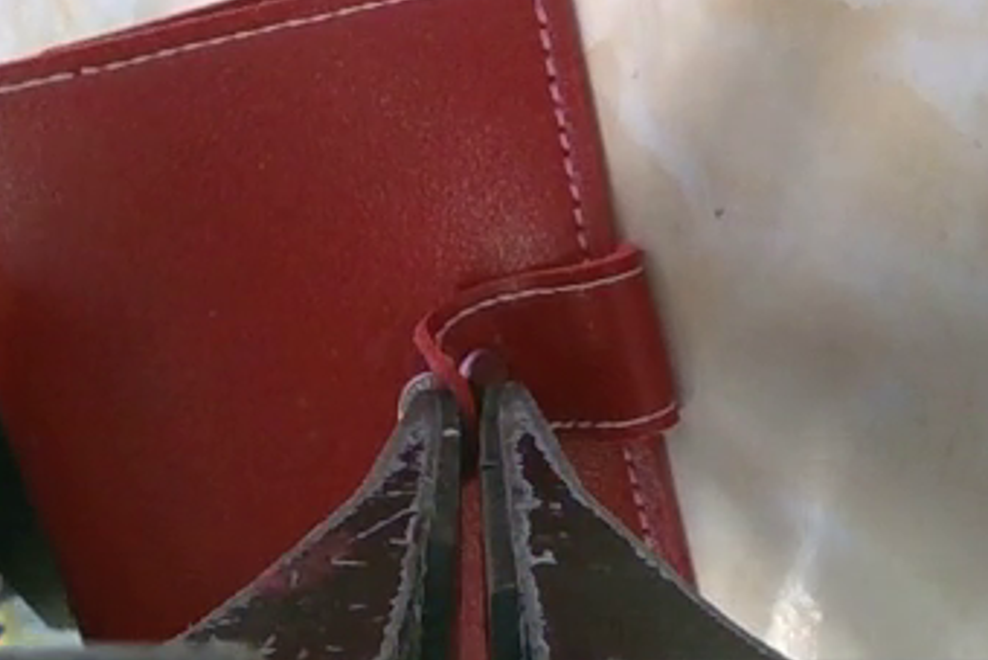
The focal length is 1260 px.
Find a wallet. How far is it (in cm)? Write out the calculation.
Location: (271, 190)
Endpoints: (1, 416), (622, 242)
Size in the image = √((622 - 1)² + (416 - 242)²) = 645 px
True size ≈ 8.2 cm
Distance from the camera = focal length · true size / size in the image = 1260 · 8.2 / 645 = 16.0 cm
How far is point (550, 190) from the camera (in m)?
0.145
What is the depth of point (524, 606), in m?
0.083
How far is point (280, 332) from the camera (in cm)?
15.2
